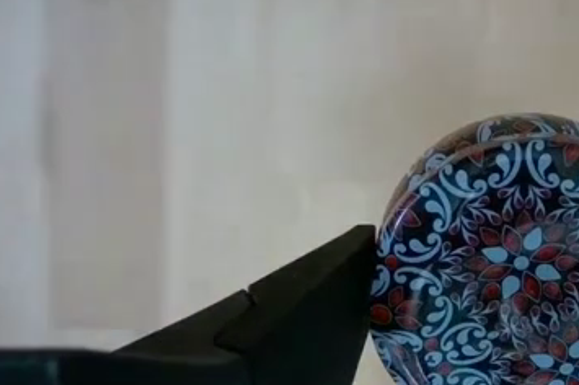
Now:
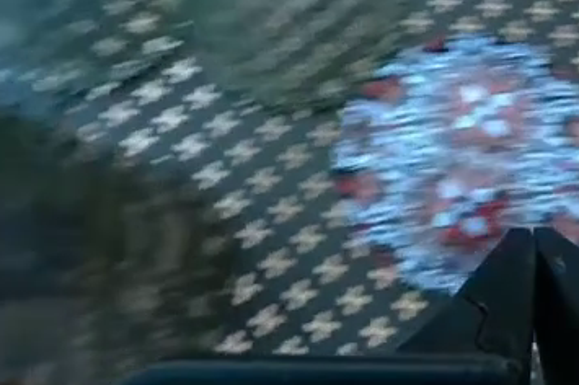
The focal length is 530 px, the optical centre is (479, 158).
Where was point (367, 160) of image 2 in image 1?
out of view
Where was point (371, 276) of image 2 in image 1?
out of view
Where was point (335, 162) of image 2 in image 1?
out of view
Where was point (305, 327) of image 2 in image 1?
out of view
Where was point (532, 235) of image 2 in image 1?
on the gripper
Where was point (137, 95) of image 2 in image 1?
out of view
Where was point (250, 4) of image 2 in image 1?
out of view
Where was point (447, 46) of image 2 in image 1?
out of view
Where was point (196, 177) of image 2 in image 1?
out of view
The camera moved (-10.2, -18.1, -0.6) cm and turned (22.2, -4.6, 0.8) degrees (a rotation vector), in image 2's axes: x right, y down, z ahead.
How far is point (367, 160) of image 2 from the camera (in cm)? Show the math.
Match in image 1: out of view, so can't triangulate
Depth by eye: about 16.1 cm
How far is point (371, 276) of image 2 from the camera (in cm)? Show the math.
Match in image 1: out of view, so can't triangulate
Depth by eye: about 15.3 cm
